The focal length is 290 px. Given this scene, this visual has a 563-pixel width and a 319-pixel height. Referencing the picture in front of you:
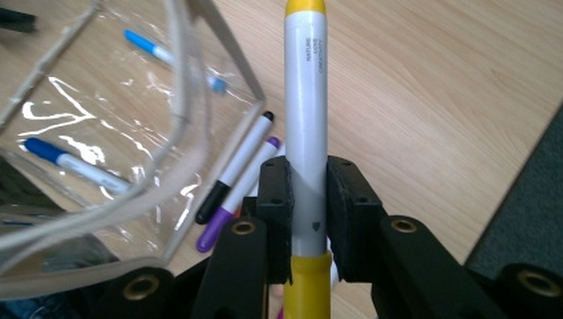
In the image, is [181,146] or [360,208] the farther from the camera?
[181,146]

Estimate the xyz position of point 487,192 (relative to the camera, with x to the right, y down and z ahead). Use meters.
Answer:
(0.215, 0.034, 0.297)

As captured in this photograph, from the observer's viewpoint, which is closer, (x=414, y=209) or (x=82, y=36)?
(x=414, y=209)

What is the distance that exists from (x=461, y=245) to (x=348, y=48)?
24.1 cm

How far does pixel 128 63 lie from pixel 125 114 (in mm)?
63

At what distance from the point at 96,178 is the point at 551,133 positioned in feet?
4.224

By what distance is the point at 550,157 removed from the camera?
94.4 cm

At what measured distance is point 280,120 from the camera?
12.42 inches

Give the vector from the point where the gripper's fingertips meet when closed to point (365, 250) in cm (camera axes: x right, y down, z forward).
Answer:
(1.6, 2.0, -3.0)

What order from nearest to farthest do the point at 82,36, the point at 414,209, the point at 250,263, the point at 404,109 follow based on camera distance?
the point at 250,263
the point at 414,209
the point at 404,109
the point at 82,36

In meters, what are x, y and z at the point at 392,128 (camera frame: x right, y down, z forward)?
(0.121, -0.034, 0.312)

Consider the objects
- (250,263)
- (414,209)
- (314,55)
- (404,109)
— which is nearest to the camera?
(250,263)

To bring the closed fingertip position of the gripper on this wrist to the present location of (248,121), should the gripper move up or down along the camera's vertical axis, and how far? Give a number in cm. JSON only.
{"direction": "up", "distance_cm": 4.7}

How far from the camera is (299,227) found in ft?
0.375

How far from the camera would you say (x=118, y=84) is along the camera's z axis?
0.325 meters

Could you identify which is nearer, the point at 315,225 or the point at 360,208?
the point at 360,208

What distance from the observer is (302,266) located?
114 mm

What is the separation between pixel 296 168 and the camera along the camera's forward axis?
116 millimetres

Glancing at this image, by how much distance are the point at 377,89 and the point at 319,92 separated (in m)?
0.232

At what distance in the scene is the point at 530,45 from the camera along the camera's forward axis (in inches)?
12.98

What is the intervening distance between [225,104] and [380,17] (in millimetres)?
210

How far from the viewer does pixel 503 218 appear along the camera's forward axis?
902 millimetres

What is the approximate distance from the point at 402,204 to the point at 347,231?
0.240 meters

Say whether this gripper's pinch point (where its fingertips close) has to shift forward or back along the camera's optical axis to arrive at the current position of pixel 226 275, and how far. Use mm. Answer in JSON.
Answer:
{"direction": "back", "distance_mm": 53}

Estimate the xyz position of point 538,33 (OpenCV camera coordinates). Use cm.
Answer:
(29.8, -14.5, 33.2)

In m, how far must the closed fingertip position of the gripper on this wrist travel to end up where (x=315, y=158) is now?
0.008

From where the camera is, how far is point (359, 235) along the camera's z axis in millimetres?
82
